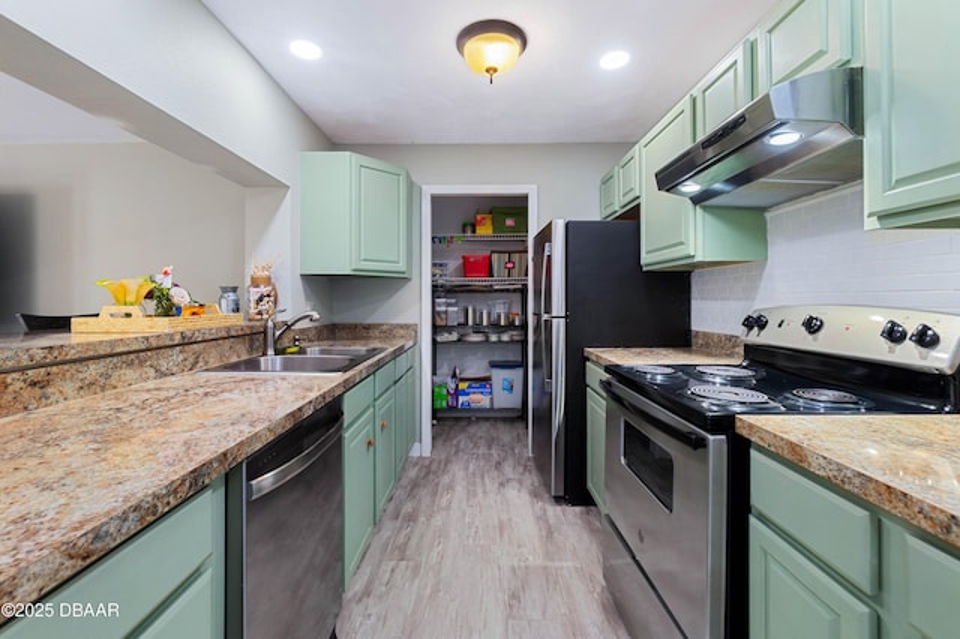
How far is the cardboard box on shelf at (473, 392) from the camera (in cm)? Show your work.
Opposite edges: (455, 393), (492, 393)
True span: about 36.6 cm
Apparent span = 492 - 455 = 37 px
Focal length: about 400 px
Depth = focal length * true span / apparent span = 400 * 36.6 / 37 = 395.7 cm
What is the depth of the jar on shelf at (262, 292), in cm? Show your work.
Opposite edges: (263, 264), (263, 319)
True span: about 31.7 cm
Apparent span = 319 - 264 = 55 px
Depth = focal length * true span / apparent span = 400 * 31.7 / 55 = 230.5 cm
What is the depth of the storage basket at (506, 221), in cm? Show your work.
Opposite edges: (492, 220), (527, 220)
True span: about 33.9 cm
Apparent span = 527 - 492 = 35 px
Depth = focal length * true span / apparent span = 400 * 33.9 / 35 = 387.4 cm
